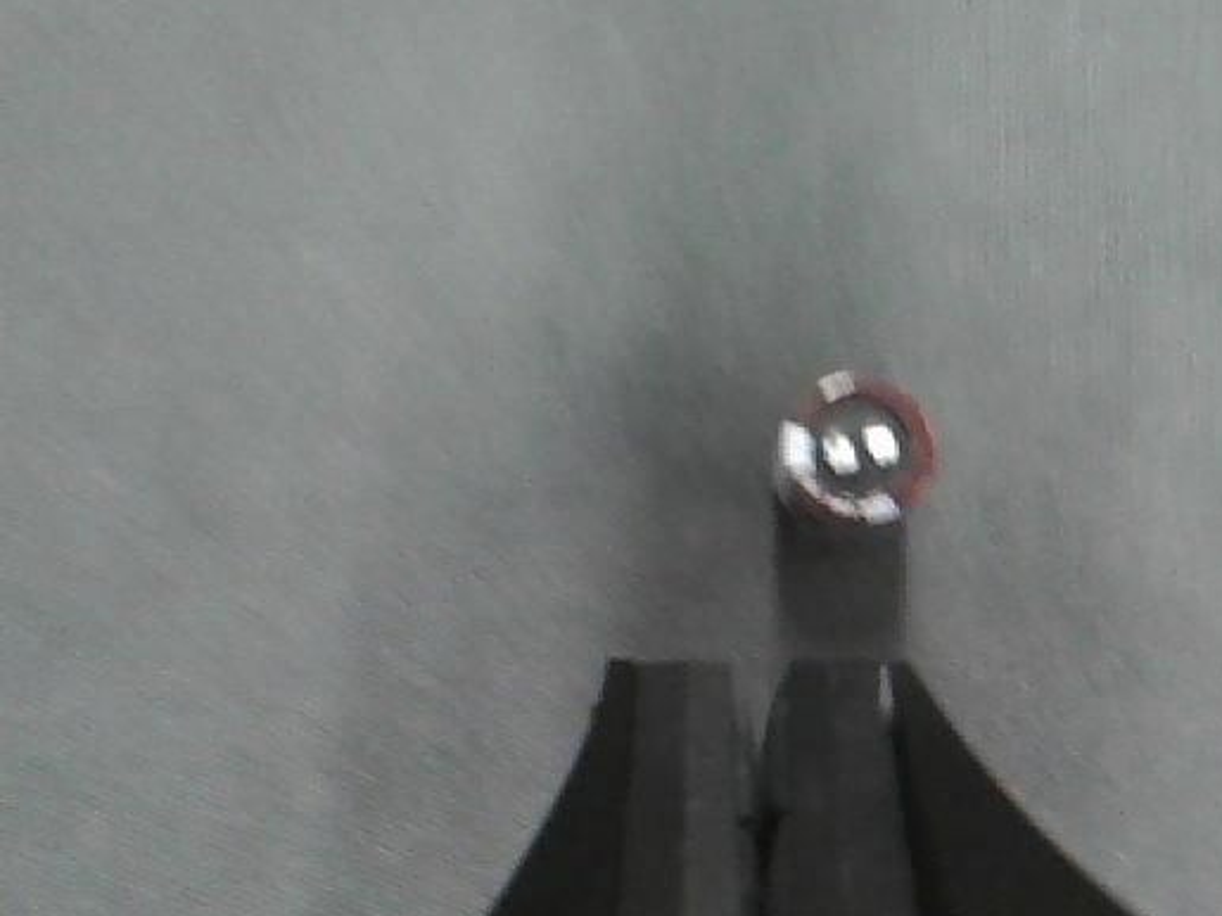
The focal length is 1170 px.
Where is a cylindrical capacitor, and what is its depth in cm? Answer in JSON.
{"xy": [857, 440], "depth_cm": 23.5}
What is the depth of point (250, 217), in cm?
28.2
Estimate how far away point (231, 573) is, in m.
0.265
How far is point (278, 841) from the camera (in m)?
0.253
